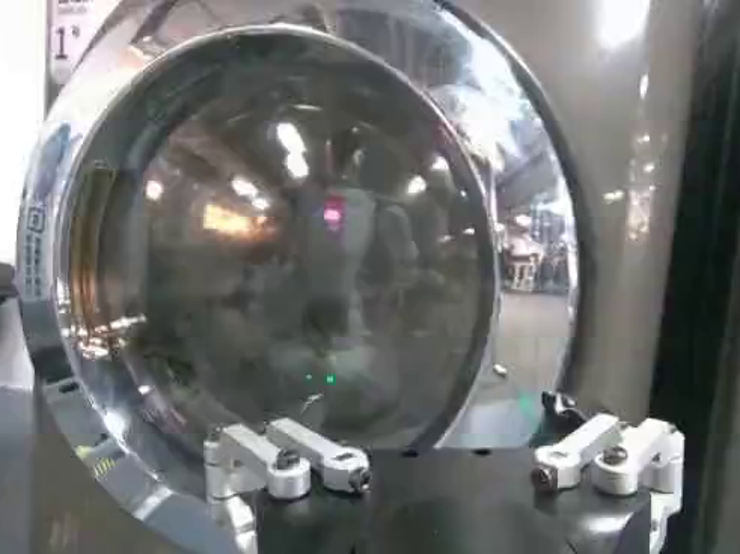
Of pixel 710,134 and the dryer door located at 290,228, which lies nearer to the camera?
pixel 710,134

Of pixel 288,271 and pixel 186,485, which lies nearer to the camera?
pixel 186,485

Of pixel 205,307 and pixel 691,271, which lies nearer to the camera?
pixel 691,271

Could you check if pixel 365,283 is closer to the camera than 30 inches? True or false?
true

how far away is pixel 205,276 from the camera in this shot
22.2 inches

